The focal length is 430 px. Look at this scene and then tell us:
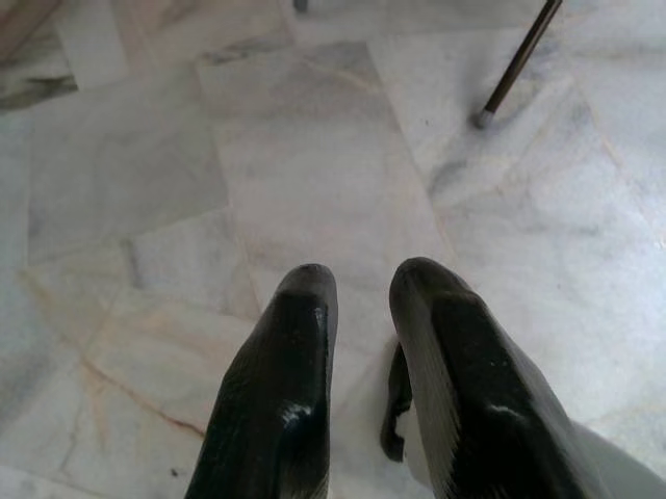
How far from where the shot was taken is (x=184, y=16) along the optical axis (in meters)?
0.85

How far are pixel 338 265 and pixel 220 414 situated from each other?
63.8 centimetres

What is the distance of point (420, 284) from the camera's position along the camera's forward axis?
0.270 feet

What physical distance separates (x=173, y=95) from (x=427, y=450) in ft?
2.91

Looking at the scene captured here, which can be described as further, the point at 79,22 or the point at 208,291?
the point at 79,22

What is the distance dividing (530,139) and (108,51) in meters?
0.83

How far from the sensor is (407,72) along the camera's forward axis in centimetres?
77.1

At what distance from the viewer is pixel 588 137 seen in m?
0.71

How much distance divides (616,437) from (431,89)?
0.63 m

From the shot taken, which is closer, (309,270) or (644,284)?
(309,270)

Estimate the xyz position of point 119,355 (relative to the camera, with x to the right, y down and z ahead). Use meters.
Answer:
(-0.361, 0.176, 0.703)

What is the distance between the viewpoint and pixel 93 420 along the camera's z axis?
26.82 inches

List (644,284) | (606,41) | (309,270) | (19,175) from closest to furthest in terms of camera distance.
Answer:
(309,270) < (644,284) < (606,41) < (19,175)

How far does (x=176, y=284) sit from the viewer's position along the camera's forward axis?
724mm

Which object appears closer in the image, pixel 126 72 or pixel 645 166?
pixel 645 166

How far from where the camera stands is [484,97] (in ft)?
2.44

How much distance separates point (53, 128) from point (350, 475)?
844mm

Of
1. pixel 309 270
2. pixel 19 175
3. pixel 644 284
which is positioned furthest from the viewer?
pixel 19 175

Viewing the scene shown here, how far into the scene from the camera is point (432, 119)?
743mm

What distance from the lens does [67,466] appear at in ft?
2.19

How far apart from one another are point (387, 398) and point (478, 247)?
11.01 inches

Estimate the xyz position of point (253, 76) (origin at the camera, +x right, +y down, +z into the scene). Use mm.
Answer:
(-158, -333, 813)

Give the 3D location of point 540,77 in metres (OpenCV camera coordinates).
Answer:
(0.361, -0.303, 0.742)
